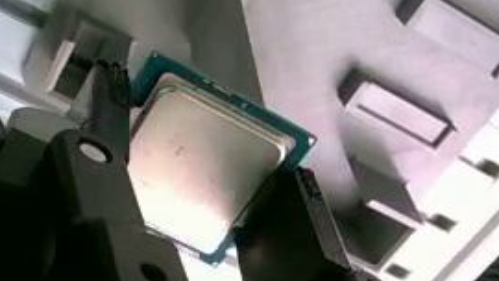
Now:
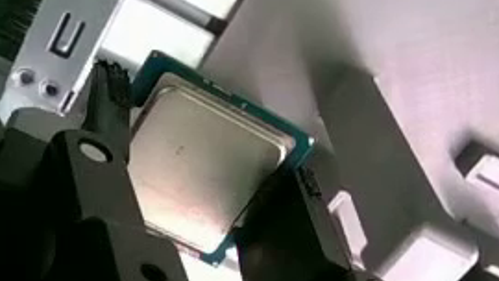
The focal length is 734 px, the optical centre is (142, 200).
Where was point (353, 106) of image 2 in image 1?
[215, 25]
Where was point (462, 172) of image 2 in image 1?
[343, 103]
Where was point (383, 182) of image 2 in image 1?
hidden
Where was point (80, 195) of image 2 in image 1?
on the gripper
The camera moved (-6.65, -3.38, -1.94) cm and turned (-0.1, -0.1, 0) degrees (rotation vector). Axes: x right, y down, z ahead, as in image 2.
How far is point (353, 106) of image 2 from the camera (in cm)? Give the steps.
In image 1: (215, 25)
Lens distortion: small
Without the rotation = (215, 25) rotated by (0.1, 0.1, 0) degrees = (216, 24)
Parallax in x = 216 - 353 = -137 px
Pixels from centre = 216 - 142 = 74 px
Depth = (focal length * move right - pixels from centre * move ahead) / parallax = (734 * (-6.65) - 74 * (-1.94)) / (-137) = (-4881.1 - (-143.56)) / (-137) = -4737.54 / (-137) = 34.6 cm
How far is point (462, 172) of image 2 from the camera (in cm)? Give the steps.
In image 1: (343, 103)
Lens distortion: small
Without the rotation = (343, 103) rotated by (0.1, 0.1, 0) degrees = (344, 102)
Parallax in x = 344 - 462 = -118 px
Pixels from centre = 344 - 142 = 202 px
Depth = (focal length * move right - pixels from centre * move ahead) / parallax = (734 * (-6.65) - 202 * (-1.94)) / (-118) = (-4881.1 - (-391.88)) / (-118) = -4489.22 / (-118) = 38.0 cm
